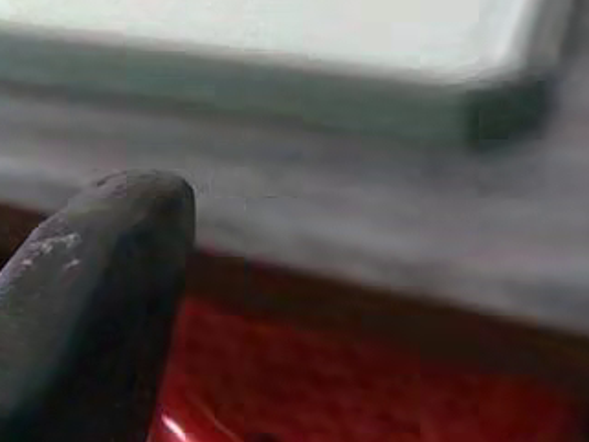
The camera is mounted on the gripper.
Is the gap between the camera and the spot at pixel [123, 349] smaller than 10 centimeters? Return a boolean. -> true
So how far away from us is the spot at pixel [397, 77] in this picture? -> 21.5 centimeters
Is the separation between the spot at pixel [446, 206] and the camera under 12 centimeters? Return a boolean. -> false
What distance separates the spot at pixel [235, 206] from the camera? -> 21.7 centimeters
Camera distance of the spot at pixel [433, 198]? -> 20.7 centimeters
